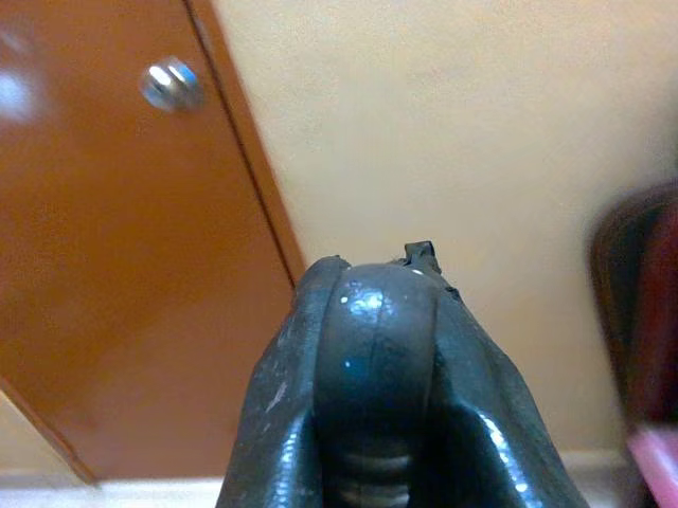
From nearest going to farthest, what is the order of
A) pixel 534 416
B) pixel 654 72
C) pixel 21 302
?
pixel 534 416 → pixel 654 72 → pixel 21 302

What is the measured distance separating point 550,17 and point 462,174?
0.639ft

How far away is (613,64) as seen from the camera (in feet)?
1.580

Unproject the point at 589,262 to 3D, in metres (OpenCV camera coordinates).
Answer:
(0.347, 0.021, 0.599)

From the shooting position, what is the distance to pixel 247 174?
637 mm

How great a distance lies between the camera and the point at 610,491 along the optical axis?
2.718 feet

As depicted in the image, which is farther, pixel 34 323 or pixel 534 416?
pixel 34 323

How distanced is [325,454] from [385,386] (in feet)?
0.040

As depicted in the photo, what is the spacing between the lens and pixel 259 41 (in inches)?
20.98

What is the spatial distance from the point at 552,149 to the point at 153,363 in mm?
812

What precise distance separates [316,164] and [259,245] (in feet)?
0.578

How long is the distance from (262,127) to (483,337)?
0.565m

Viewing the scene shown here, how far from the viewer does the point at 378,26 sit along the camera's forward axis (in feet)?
1.637

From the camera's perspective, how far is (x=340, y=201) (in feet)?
2.054

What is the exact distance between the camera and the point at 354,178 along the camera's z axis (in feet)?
1.976

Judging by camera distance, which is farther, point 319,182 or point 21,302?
point 21,302

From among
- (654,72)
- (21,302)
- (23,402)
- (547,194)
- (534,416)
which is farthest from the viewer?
(23,402)

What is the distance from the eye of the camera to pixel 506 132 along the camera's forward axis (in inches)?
21.09

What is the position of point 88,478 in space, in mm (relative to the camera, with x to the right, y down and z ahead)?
(-644, 597, 1116)

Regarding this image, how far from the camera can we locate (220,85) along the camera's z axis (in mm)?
574

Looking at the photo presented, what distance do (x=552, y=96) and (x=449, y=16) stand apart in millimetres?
153

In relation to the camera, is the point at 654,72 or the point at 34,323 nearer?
the point at 654,72

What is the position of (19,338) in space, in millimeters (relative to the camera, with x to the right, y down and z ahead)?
(-669, 190, 909)
